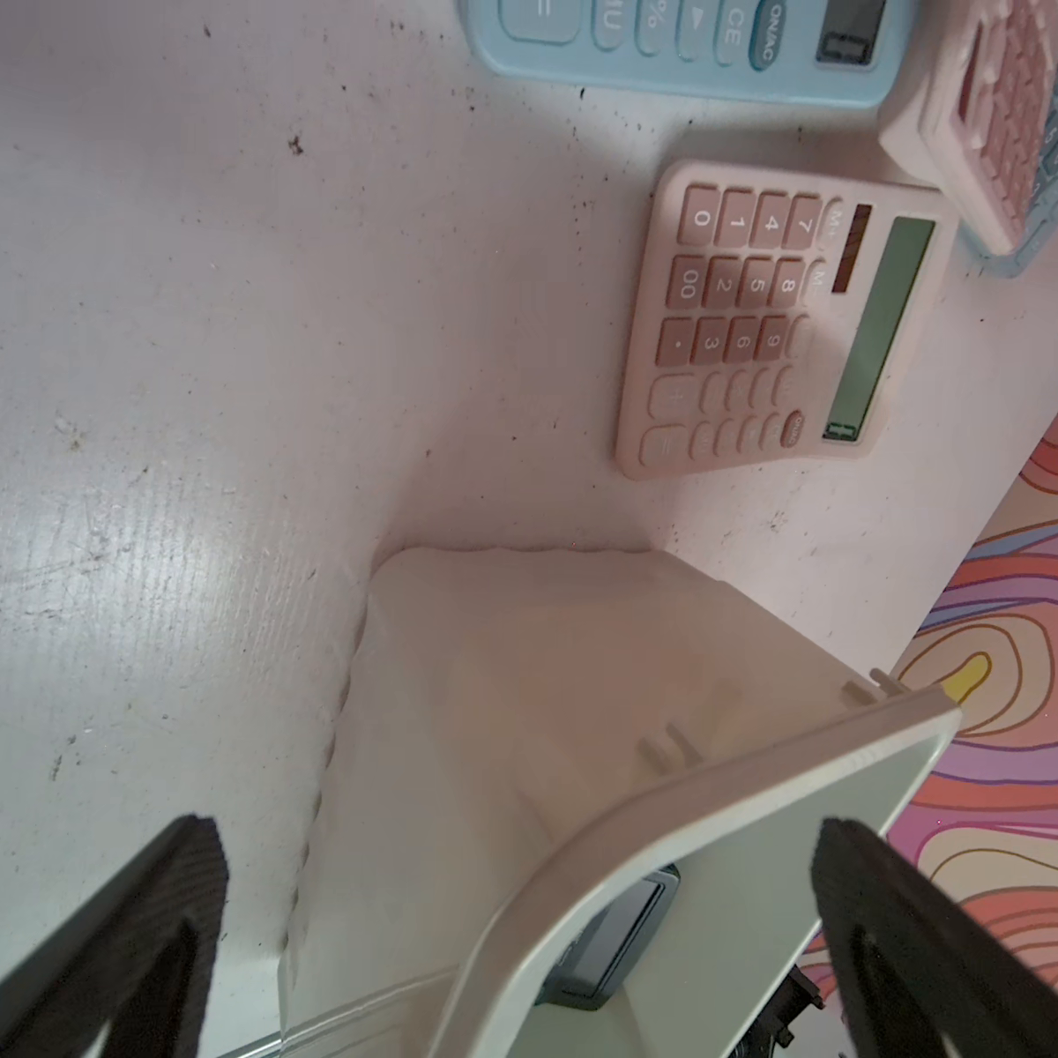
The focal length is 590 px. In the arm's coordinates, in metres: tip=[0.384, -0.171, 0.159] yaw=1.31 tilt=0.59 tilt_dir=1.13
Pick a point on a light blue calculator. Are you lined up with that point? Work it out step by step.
Light blue calculator: pixel (821, 53)
Spot straight below the gripper: (314, 477)
Error right in the image ≈ 0.175 m
Error up in the image ≈ 0.110 m
Image right, in the arm's axes = (cos(yaw), sin(yaw)) = (cos(1.31), sin(1.31)) = (0.258, 0.966)
Image up, in the arm's axes = (-sin(yaw), cos(yaw)) = (-0.966, 0.258)
Move = error right × image right + error up × image up = 0.175 × (0.258, 0.966) + 0.110 × (-0.966, 0.258) = (-0.061, 0.197) m
Target = tip + move = (0.384, -0.171) + (-0.061, 0.197) = (0.323, 0.026) m
Length of the move = √((-0.061)² + 0.197²) = 0.206 m
Lined up (within 0.02 m)? 0.206 ≥ 0.02, so no
